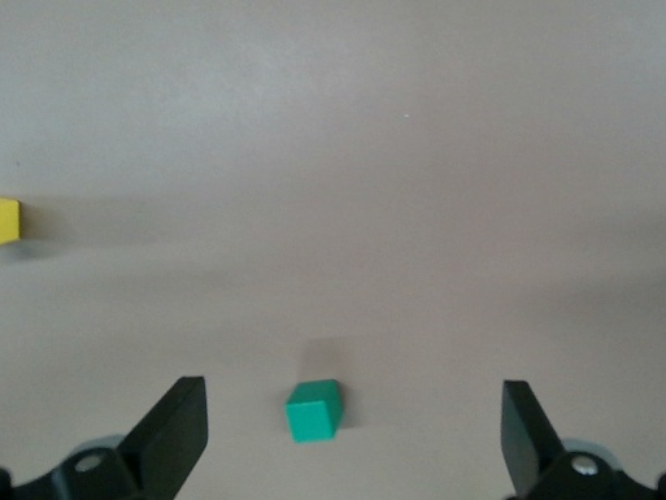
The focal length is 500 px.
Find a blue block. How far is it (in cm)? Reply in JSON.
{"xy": [313, 405], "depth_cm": 55.1}
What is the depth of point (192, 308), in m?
0.607
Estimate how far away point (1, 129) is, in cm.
59.7
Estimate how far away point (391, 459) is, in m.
0.610
